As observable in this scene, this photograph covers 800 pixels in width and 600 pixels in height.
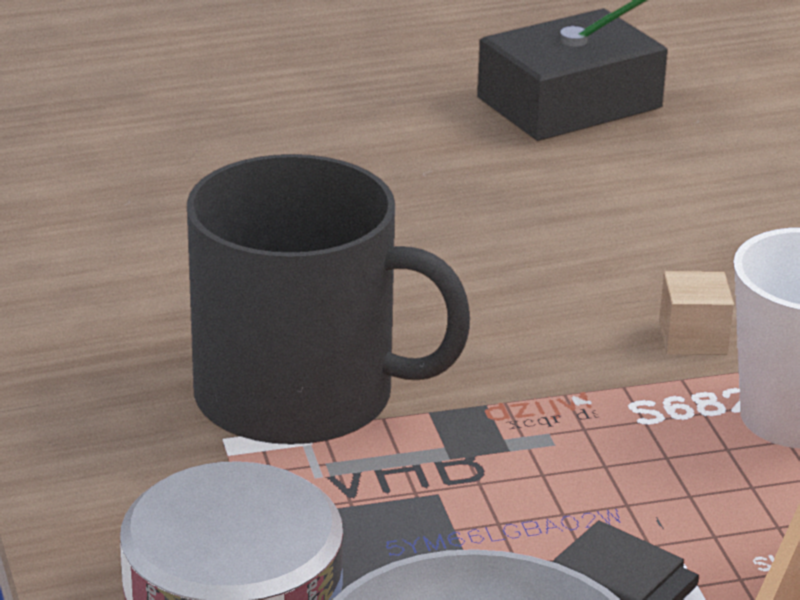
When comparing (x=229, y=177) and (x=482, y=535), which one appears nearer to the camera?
(x=482, y=535)

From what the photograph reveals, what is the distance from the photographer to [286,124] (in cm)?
118.0

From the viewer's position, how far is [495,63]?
1.178m

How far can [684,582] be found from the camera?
0.833 meters

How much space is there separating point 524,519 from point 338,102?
15.40 inches

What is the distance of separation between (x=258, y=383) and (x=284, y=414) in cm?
1.8

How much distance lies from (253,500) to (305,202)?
0.576 ft

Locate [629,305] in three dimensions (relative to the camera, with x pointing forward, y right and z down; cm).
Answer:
(102.7, 11.0, 0.3)

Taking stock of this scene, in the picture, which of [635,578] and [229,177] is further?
[229,177]

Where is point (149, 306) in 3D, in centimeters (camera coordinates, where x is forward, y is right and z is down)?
(101.7, -11.9, 0.3)

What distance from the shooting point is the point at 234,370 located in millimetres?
909

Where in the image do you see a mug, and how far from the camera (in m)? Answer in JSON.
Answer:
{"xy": [302, 310], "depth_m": 0.886}

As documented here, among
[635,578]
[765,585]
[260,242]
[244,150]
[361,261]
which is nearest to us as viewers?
[765,585]

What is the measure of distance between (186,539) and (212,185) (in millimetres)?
185

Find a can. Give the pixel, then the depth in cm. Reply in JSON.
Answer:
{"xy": [232, 537], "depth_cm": 81.0}

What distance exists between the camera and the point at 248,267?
34.55 inches

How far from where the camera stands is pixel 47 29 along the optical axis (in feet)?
4.194

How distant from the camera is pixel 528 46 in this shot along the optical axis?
1.175m

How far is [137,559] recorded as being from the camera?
801mm
